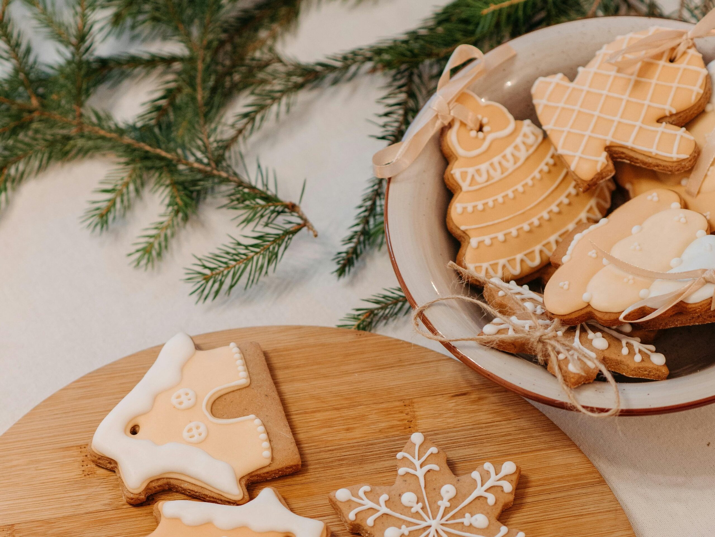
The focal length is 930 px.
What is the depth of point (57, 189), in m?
0.522
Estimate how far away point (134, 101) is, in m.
0.547
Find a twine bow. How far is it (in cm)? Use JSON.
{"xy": [523, 334], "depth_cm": 37.2}
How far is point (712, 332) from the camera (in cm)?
40.5
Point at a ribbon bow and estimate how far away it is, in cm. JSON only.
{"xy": [441, 108], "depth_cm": 41.1}
